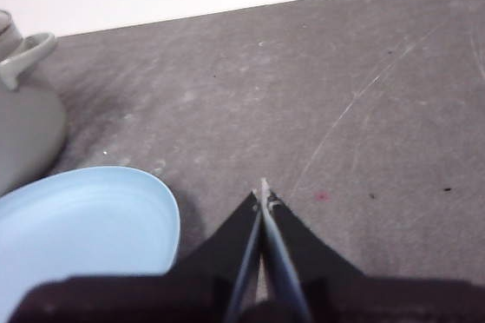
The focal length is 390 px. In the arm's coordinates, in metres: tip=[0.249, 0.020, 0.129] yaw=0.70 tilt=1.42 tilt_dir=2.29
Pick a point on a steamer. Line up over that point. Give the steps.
Steamer: at (13, 118)
Where the gripper would land: below the image
Error right in the image ≈ -0.219 m
Error up in the image ≈ 0.188 m
Image right, in the arm's axes = (cos(yaw), sin(yaw)) = (cos(0.70), sin(0.70)) = (0.765, 0.644)
Image up, in the arm's axes = (-sin(yaw), cos(yaw)) = (-0.644, 0.765)
Move = error right × image right + error up × image up = -0.219 × (0.765, 0.644) + 0.188 × (-0.644, 0.765) = (-0.289, 0.003) m
New position = tip + move = (0.249, 0.020) + (-0.289, 0.003) = (-0.040, 0.023) m
Length of the move = √((-0.289)² + 0.003²) = 0.289 m
Lined up already (within 0.02 m)? 0.289 ≥ 0.02, so no
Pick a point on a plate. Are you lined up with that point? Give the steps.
Plate: at (65, 230)
Where the gripper would land: below the image
Error right in the image ≈ -0.174 m
Error up in the image ≈ 0.124 m
Image right, in the arm's axes = (cos(yaw), sin(yaw)) = (cos(0.70), sin(0.70)) = (0.765, 0.644)
Image up, in the arm's axes = (-sin(yaw), cos(yaw)) = (-0.644, 0.765)
Move = error right × image right + error up × image up = -0.174 × (0.765, 0.644) + 0.124 × (-0.644, 0.765) = (-0.213, -0.017) m
New position = tip + move = (0.249, 0.020) + (-0.213, -0.017) = (0.036, 0.003) m
Length of the move = √((-0.213)² + (-0.017)²) = 0.214 m
Lined up (within 0.02 m)? 0.214 ≥ 0.02, so no
